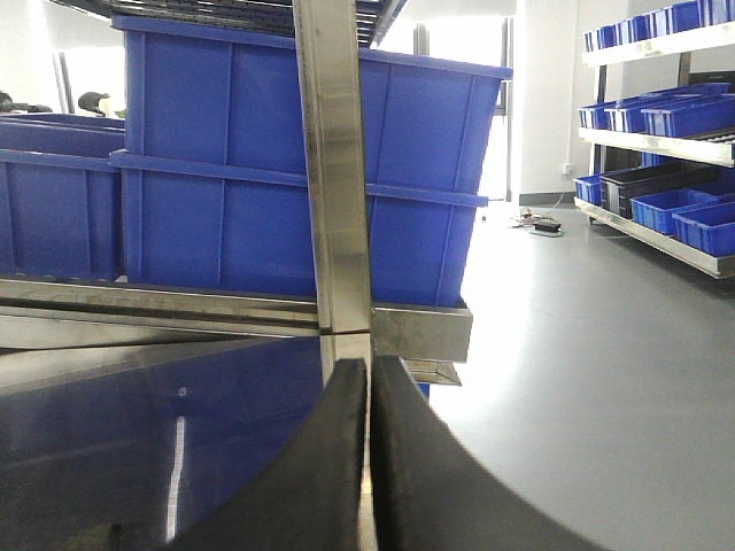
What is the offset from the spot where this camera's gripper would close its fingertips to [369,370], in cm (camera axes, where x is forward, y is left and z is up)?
(-1.2, 0.0, 0.8)

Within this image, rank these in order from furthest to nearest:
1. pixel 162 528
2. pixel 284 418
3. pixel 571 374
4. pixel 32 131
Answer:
pixel 571 374
pixel 32 131
pixel 284 418
pixel 162 528

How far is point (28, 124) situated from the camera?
3.169ft

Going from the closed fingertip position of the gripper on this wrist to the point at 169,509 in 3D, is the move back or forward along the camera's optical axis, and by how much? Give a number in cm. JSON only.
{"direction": "forward", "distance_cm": 26.0}

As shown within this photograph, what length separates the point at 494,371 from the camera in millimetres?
2363

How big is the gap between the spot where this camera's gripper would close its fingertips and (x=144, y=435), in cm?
40.8

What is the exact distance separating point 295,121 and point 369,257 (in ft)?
0.630

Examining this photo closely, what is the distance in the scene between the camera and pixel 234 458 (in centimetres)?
43.2

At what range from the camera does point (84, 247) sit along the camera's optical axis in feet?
2.512

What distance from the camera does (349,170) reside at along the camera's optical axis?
2.003 ft

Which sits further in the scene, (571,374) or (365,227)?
(571,374)

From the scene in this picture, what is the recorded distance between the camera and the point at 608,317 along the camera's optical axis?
9.311ft

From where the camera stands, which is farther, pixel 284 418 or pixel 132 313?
pixel 132 313

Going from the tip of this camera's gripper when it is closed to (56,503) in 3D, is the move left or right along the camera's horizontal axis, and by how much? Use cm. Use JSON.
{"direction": "left", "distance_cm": 21.2}

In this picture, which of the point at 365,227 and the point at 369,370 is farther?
the point at 365,227

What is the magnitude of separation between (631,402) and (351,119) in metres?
1.923

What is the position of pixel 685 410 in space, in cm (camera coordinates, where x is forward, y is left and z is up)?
(204.1, -113.8, -54.8)

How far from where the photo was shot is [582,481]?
5.581 feet

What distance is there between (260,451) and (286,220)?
0.338 metres

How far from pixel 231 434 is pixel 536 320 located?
2.578 meters

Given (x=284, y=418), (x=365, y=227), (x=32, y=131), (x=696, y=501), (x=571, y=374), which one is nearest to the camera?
(x=284, y=418)

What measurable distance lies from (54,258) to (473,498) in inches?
32.50

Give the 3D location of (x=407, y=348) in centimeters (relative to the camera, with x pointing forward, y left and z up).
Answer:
(72.4, -5.2, -11.7)

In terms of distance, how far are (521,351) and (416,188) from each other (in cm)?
198.5

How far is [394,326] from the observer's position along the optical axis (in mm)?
717

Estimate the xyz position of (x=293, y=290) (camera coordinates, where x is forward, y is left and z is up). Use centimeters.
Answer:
(74.2, 9.6, -4.4)

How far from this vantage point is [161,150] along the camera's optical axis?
0.693 metres
